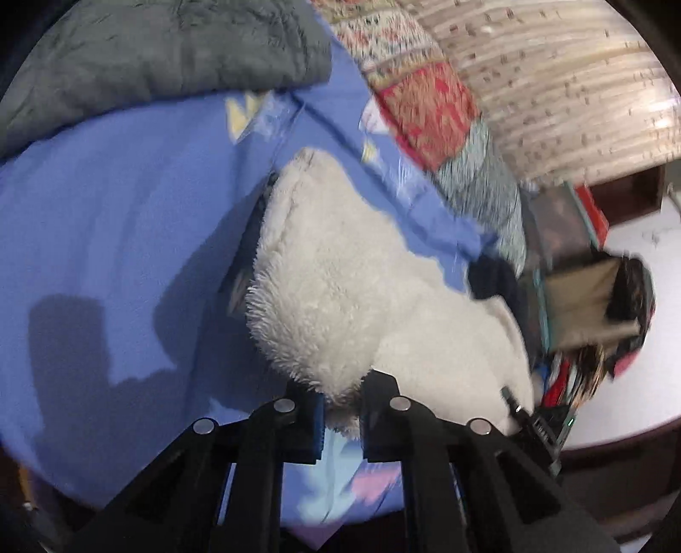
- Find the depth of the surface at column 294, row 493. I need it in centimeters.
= 18.4
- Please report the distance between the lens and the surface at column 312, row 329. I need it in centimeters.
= 10.7
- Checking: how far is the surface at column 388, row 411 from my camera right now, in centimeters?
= 7.6
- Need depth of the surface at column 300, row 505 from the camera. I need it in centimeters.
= 18.3
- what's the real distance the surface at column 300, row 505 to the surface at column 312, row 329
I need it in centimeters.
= 20.4
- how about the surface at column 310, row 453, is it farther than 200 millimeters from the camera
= no
